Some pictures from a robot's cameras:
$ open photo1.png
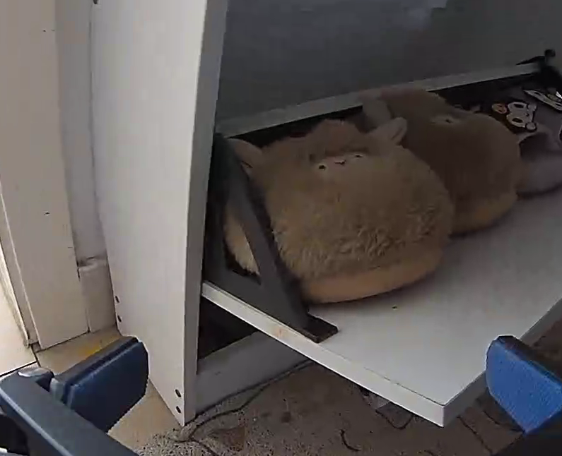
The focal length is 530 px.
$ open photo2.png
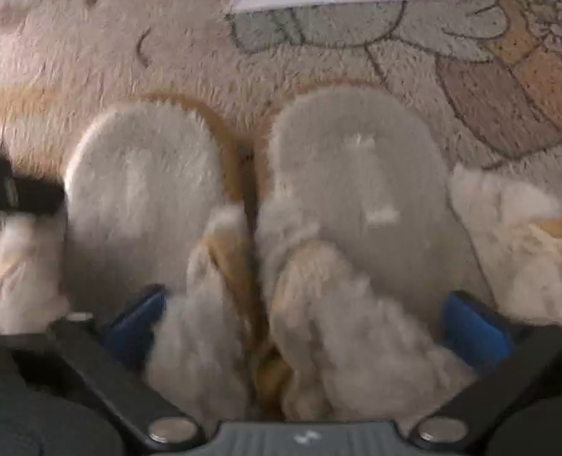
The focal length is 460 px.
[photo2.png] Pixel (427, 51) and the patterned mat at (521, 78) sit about 6cm from each other.
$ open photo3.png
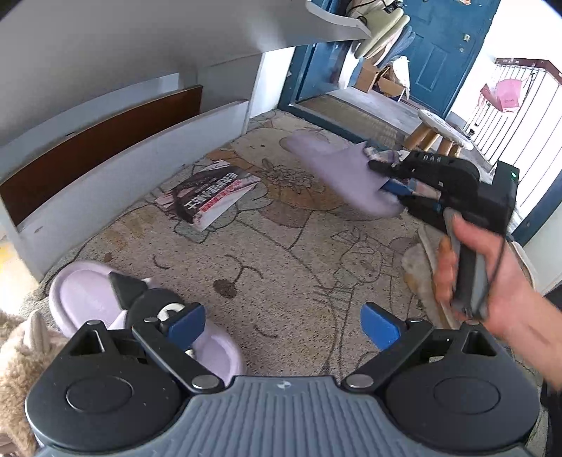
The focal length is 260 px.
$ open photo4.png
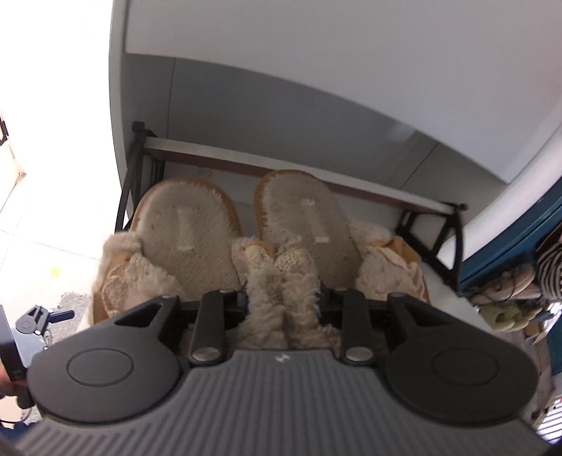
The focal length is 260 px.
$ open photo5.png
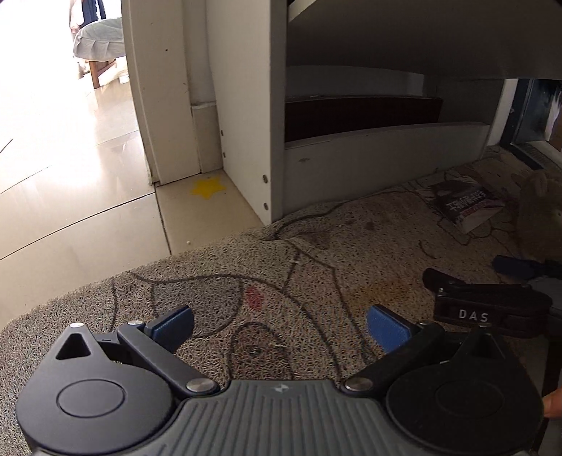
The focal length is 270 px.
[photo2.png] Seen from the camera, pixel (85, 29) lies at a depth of 24cm.
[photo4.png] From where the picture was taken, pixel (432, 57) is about 14cm away.
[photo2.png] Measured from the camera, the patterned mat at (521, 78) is 23cm away.
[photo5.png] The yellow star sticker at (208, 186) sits 34cm from the camera.
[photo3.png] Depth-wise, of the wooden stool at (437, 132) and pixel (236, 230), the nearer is pixel (236, 230).
